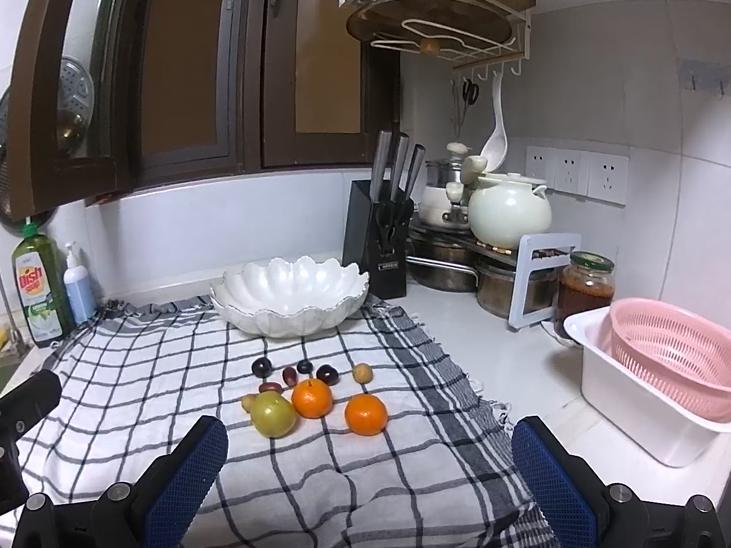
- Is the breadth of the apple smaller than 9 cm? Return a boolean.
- true
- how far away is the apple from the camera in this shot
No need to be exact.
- Close to 33 cm.
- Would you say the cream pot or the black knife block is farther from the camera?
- That would be the black knife block.
